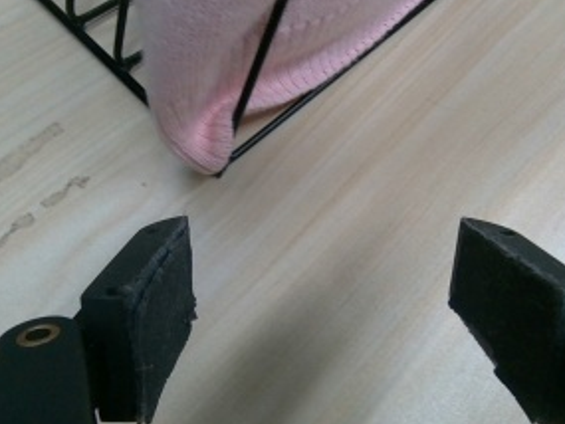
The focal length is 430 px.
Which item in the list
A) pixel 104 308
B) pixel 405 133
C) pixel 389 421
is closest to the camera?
pixel 104 308

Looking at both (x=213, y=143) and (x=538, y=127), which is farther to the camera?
(x=538, y=127)

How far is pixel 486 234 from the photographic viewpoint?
8.9cm

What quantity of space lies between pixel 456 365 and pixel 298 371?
0.054m

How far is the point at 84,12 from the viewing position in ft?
0.632

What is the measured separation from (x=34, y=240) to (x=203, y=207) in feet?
0.197

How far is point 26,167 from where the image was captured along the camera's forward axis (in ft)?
0.534

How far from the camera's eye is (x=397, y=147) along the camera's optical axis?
0.176 metres

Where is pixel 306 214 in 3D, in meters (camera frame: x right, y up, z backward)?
(0.009, -0.001, -0.162)

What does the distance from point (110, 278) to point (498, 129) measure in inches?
6.66

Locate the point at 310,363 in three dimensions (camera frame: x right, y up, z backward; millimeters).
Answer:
(9, -50, -141)

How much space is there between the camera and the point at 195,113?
132mm

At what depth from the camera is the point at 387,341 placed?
0.477 ft

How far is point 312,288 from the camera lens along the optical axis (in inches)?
5.95

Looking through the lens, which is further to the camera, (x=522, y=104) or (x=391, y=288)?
(x=522, y=104)

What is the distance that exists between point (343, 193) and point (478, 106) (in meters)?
0.075

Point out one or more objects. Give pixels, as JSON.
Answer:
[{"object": "pink cloth", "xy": [240, 52]}]

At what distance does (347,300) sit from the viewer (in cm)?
15.0
